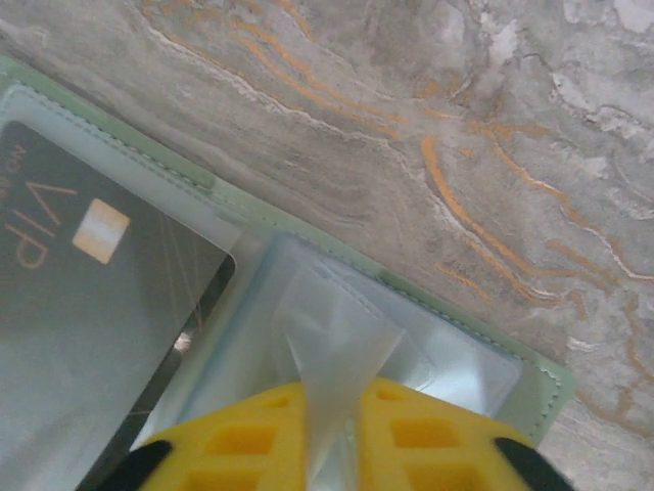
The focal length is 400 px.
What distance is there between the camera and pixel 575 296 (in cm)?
9.9

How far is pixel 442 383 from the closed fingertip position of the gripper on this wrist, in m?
0.028

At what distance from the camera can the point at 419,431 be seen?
0.237ft

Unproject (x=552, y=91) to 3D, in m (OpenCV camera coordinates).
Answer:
(0.052, -0.036, 0.091)

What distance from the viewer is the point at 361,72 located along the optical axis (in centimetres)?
8.9

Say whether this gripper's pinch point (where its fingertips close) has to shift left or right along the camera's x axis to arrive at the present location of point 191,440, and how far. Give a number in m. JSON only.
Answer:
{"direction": "left", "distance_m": 0.023}

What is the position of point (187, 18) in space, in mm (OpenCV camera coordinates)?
(-30, -49, 85)

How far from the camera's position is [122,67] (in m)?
0.086

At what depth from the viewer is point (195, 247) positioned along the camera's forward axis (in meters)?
0.086

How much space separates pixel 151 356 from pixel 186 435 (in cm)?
2.6

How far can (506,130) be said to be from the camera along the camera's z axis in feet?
0.302

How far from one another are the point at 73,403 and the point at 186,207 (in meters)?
0.049

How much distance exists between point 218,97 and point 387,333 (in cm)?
6.6

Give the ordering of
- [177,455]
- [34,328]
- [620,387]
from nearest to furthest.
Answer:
[177,455], [34,328], [620,387]

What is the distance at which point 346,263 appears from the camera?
0.313 feet

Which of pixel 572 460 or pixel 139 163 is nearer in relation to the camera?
pixel 139 163

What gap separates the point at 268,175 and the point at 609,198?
0.270 feet

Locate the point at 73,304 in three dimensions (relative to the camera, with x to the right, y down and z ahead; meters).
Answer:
(-0.054, 0.012, 0.084)

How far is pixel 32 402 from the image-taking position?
3.37 inches

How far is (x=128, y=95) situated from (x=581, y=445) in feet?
0.470

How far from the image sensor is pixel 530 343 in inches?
3.97

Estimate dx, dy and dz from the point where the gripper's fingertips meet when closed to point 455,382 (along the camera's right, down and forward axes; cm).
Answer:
(3.0, -0.2, 0.5)

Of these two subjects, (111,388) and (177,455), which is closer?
(177,455)

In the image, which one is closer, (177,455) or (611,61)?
(177,455)

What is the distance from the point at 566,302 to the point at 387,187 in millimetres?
54

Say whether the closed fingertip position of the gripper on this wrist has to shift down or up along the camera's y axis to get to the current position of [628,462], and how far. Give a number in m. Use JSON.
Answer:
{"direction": "down", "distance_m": 0.024}

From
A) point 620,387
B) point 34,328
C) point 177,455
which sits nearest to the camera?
point 177,455
